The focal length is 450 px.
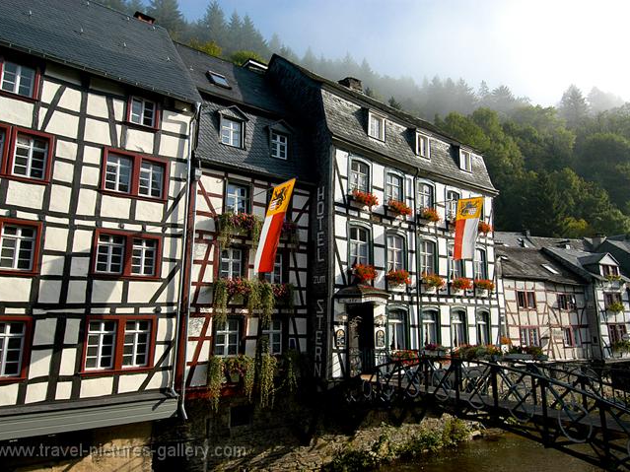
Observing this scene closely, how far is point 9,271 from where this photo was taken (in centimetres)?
1043

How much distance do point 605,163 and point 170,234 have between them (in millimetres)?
61047

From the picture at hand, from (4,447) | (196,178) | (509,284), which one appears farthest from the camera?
(509,284)

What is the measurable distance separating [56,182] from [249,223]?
5307 millimetres

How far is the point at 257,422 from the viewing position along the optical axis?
1374cm

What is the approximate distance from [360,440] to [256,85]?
14379 mm

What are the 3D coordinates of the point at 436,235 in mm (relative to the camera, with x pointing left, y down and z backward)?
(-5254, -43, -19189)

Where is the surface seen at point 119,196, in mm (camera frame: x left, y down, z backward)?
(5286, -1069, -12193)

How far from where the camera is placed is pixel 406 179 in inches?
728

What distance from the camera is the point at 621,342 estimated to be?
28428 mm

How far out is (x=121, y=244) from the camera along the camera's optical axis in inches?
477

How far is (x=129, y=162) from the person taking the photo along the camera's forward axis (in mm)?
12708

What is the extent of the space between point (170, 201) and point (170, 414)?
19.1 ft

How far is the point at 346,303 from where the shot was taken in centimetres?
1485

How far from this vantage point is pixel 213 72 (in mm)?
17039

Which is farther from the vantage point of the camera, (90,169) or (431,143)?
(431,143)

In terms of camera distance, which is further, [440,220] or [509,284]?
[509,284]

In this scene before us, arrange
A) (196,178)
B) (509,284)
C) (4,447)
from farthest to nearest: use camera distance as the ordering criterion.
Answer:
(509,284), (196,178), (4,447)

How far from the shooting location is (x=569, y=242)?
35.4 m

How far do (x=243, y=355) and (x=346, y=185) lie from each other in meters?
6.91

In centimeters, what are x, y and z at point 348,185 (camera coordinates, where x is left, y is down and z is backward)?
(-123, -183, -1623)

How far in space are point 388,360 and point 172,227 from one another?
8.51 meters

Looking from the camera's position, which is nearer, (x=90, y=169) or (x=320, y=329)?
(x=90, y=169)
